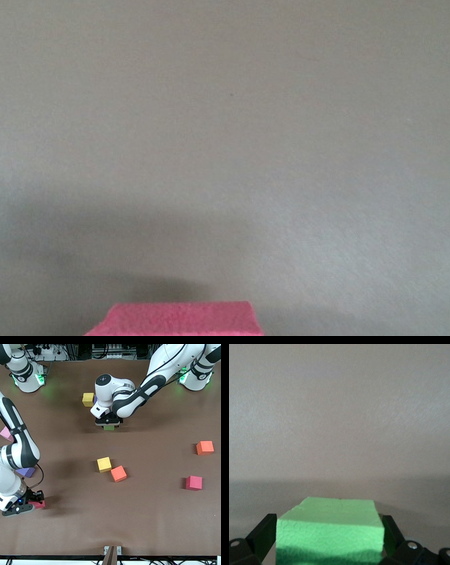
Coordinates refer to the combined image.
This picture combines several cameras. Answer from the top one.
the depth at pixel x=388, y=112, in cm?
I'd say 26.3 cm.
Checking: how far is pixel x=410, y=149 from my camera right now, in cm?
It's roughly 25.9 cm from the lens.
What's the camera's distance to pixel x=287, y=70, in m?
Its depth is about 0.268 m.
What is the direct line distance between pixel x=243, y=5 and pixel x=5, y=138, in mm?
Approximately 170 mm.
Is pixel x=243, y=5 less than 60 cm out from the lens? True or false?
true
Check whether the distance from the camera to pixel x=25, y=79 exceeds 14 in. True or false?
false
